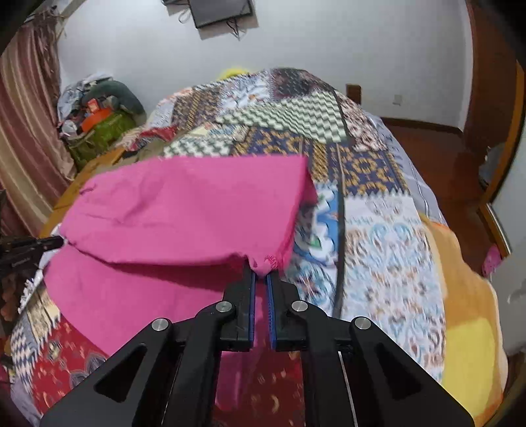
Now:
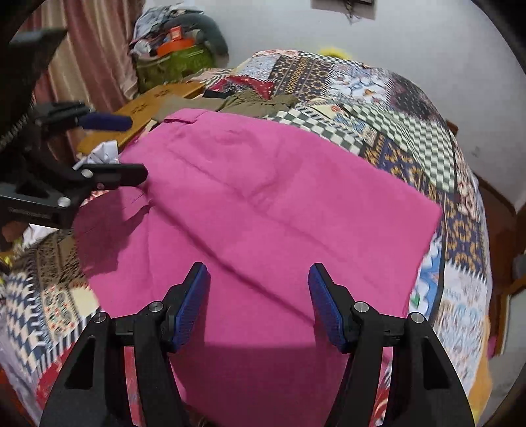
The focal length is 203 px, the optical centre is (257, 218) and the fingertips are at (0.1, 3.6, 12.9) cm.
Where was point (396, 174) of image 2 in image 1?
[270, 151]
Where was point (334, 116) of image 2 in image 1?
[208, 132]
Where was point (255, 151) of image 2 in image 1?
[128, 190]
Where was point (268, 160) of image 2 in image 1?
[135, 192]
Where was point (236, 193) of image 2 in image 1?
[117, 222]
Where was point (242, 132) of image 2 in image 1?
[121, 181]
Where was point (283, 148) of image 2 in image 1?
[148, 179]
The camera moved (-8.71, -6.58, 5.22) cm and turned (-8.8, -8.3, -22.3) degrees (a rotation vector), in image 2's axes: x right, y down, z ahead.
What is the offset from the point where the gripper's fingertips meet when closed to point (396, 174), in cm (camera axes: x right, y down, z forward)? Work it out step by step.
Match in image 1: (270, 151)
Lens distortion: too large to triangulate
Depth by eye ≈ 23.7 cm
Right of the camera ≈ 20.1 cm
Down from the camera ≈ -6.3 cm
From the fingertips = (right, down, depth) - fingertips = (20.1, -6.3, 23.7) - (0.1, 3.6, 12.9) = (20.0, -9.9, 10.8) cm
Is that point where the fingertips would close? no
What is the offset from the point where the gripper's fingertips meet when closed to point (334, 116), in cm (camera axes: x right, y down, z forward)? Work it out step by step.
Match in image 1: (208, 132)
Lens distortion: too large to triangulate
Depth by eye ≈ 27.0 cm
Right of the camera ≈ 12.0 cm
Down from the camera ≈ -15.8 cm
From the fingertips = (right, down, depth) - fingertips = (12.0, -15.8, 27.0) - (0.1, 3.6, 12.9) = (11.9, -19.4, 14.1) cm
Is that point where the fingertips would close? no
